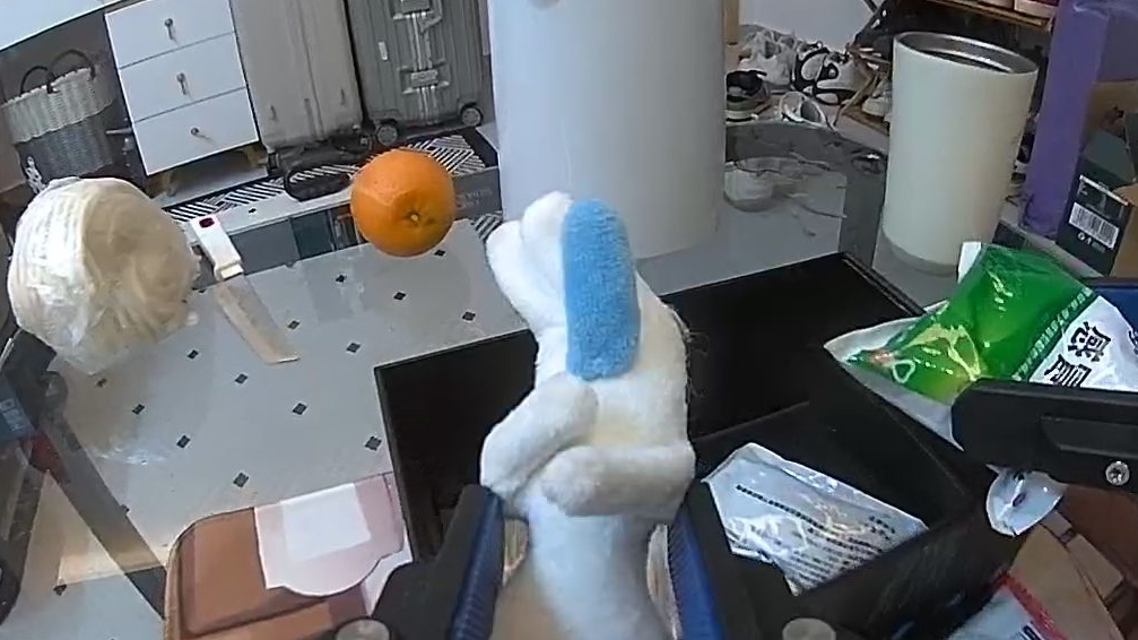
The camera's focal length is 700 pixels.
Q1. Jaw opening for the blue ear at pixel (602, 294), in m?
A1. About 0.012 m

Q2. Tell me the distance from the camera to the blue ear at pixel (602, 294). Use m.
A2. About 0.122 m

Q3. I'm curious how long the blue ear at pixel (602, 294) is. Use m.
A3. About 0.032 m

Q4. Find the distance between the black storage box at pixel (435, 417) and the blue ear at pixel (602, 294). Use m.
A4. About 0.113 m

